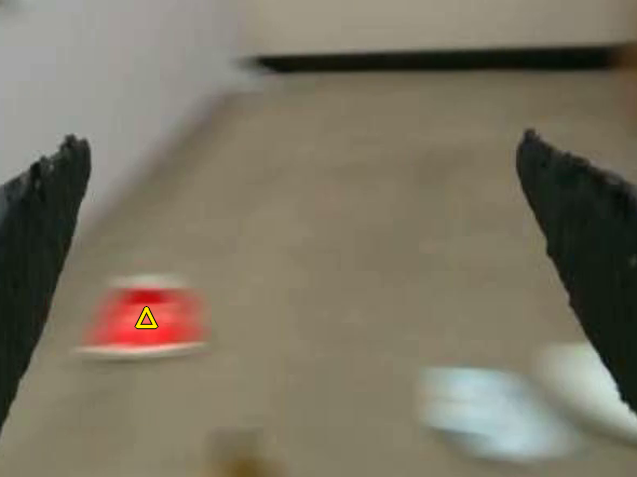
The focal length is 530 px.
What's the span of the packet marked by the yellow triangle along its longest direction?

18.5cm.

